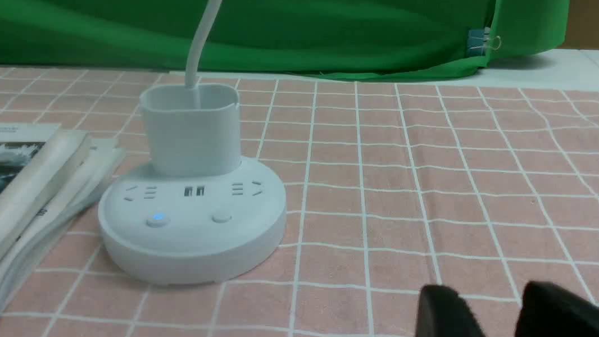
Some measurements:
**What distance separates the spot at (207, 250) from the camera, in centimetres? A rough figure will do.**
Roughly 33 centimetres

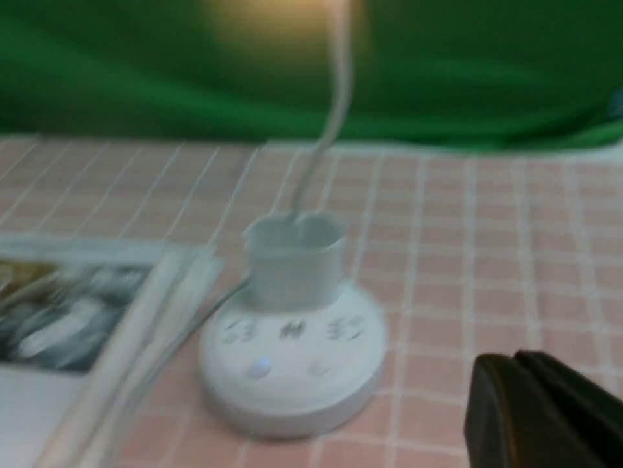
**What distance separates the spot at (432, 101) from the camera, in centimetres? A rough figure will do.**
Roughly 66 centimetres

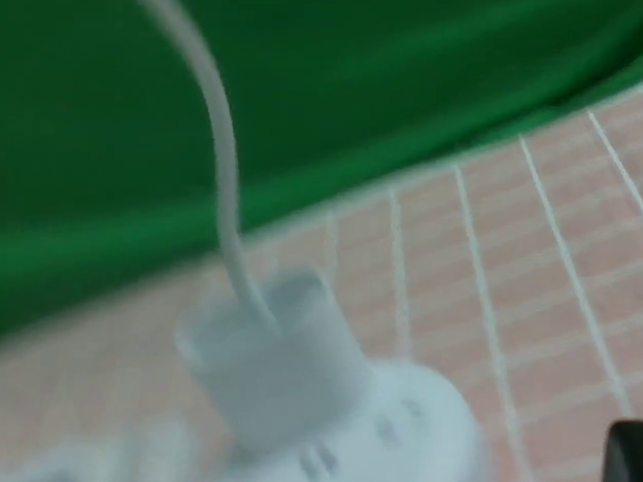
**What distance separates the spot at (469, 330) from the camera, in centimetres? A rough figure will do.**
Roughly 47 centimetres

